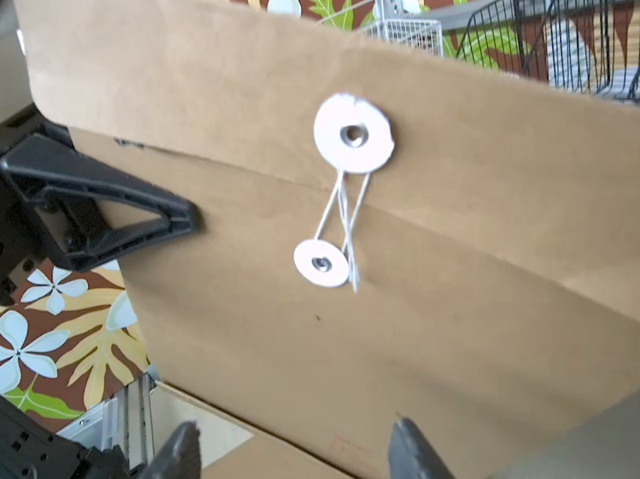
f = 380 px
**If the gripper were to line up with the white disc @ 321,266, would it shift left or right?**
right

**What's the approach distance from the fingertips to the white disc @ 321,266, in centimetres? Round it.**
7 centimetres

